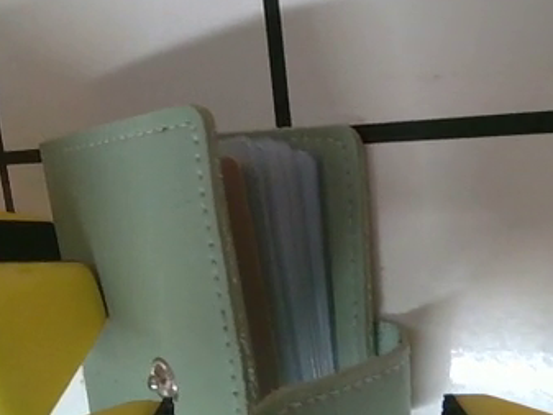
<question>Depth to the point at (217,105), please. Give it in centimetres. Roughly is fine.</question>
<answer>The camera is 15 cm from the point at (217,105).</answer>
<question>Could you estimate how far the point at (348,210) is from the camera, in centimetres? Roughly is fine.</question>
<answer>Its depth is about 13 cm.</answer>
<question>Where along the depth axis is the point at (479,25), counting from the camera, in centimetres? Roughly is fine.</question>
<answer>11 cm.</answer>
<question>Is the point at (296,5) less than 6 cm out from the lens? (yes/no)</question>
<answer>no</answer>
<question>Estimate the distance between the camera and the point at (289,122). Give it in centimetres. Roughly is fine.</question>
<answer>That's 14 cm.</answer>
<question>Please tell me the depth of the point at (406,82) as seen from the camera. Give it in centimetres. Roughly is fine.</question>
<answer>Close to 12 cm.</answer>
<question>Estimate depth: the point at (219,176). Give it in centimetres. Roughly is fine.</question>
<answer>I'd say 11 cm.</answer>
